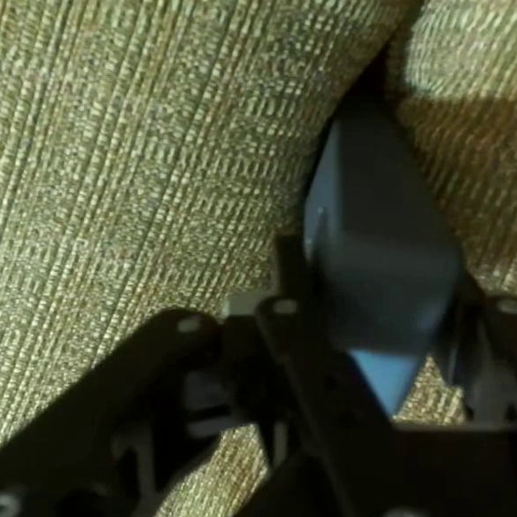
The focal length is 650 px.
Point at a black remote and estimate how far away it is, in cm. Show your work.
Pixel: (388, 243)
Edge pixels: (318, 274), (452, 232)
Apparent size = √((452 - 318)² + (274 - 232)²) = 140 px
Actual size ≈ 3.1 cm
Depth = focal length · actual size / apparent size = 650 · 3.1 / 140 = 14.4 cm
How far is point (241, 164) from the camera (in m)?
0.205
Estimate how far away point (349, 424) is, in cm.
8.6
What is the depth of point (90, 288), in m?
0.214
